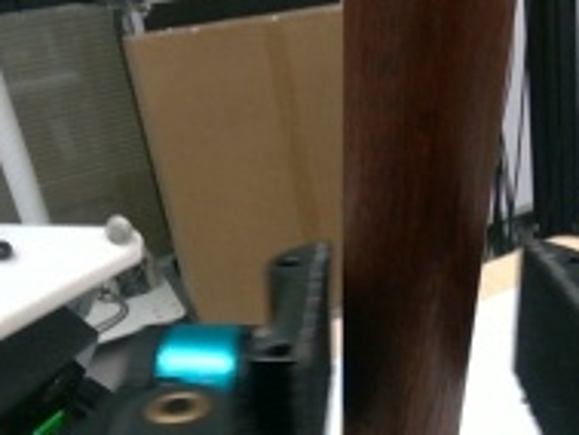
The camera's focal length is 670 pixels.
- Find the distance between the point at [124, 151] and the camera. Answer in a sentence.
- The depth of the point at [124, 151] is 269 centimeters.
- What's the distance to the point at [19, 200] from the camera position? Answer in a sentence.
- The distance from the camera to the point at [19, 200] is 218 centimeters.
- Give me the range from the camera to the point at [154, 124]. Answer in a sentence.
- The image puts the point at [154, 124] at a depth of 198 centimeters.
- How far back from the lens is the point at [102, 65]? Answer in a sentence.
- The point at [102, 65] appears at a camera distance of 260 centimeters.
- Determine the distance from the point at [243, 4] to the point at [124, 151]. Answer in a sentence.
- Measured point to point, the point at [243, 4] and the point at [124, 151] are 96 centimeters apart.
